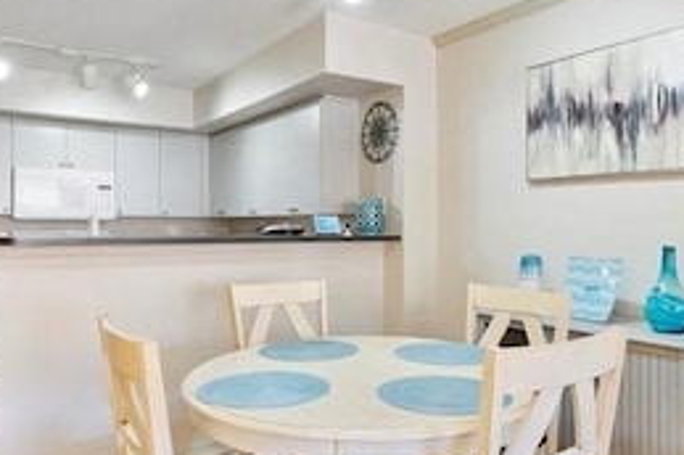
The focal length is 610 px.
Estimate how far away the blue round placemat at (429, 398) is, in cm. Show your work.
Endpoints: (377, 393), (479, 397)
True size ≈ 27.1 cm
Size in pixels = √((479 - 377)² + (397 - 393)²) = 102 px
Distance from the camera = focal length · true size / size in pixels = 610 · 27.1 / 102 = 162.1 cm
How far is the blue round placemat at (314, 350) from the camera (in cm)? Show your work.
Endpoints: (258, 349), (358, 349)
True size ≈ 36.2 cm
Size in pixels = 358 - 258 = 100 px
Distance from the camera = focal length · true size / size in pixels = 610 · 36.2 / 100 = 220.8 cm
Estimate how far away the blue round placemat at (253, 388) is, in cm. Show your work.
Endpoints: (195, 393), (329, 386)
True size ≈ 36.7 cm
Size in pixels = √((329 - 195)² + (393 - 386)²) = 134 px
Distance from the camera = focal length · true size / size in pixels = 610 · 36.7 / 134 = 167.1 cm
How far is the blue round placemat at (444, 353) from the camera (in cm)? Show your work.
Endpoints: (395, 350), (483, 356)
True size ≈ 30.9 cm
Size in pixels = √((483 - 395)² + (356 - 350)²) = 88 px
Distance from the camera = focal length · true size / size in pixels = 610 · 30.9 / 88 = 214.2 cm
